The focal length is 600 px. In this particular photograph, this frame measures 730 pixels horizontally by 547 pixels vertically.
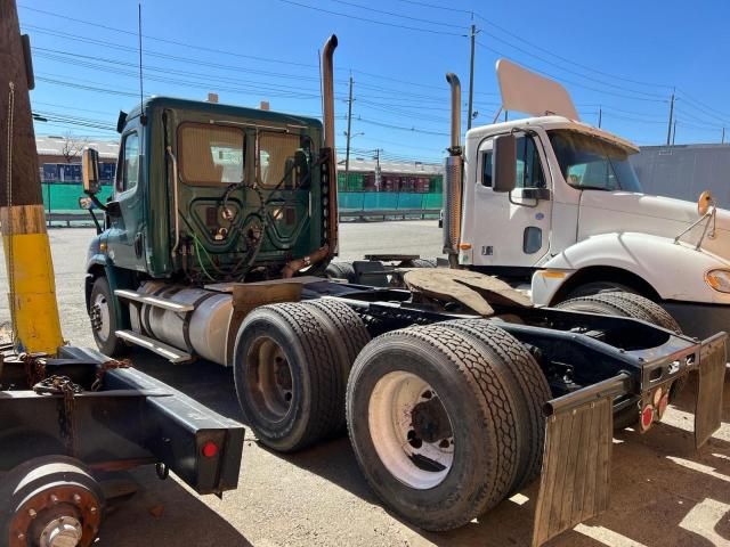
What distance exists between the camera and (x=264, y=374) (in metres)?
4.36

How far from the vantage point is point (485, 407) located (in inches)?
107

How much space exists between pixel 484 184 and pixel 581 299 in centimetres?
245

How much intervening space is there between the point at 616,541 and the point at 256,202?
14.3 feet

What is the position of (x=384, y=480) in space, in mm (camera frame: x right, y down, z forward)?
(108, 1123, 3229)

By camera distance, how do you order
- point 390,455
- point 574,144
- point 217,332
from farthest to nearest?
point 574,144
point 217,332
point 390,455

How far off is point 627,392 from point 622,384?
10 centimetres

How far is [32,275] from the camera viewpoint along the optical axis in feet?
16.5

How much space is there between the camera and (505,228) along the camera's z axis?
6.52 m

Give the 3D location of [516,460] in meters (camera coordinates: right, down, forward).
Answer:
(0.70, 0.86, 2.74)

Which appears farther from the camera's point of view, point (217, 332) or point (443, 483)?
point (217, 332)

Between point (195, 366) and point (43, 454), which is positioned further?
point (195, 366)

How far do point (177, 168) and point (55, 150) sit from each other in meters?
48.7

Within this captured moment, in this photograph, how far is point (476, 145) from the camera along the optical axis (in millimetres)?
6691

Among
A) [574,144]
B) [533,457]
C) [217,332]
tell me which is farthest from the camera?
[574,144]

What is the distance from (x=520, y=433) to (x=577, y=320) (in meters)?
1.52

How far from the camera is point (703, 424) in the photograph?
11.0 feet

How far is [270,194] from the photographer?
611cm

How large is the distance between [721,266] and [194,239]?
4.54 meters

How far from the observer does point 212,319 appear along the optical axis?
491 cm

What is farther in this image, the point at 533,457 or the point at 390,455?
the point at 390,455

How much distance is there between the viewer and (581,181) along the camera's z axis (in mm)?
6078

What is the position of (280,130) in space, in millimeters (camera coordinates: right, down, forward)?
(-869, -1464, 6086)
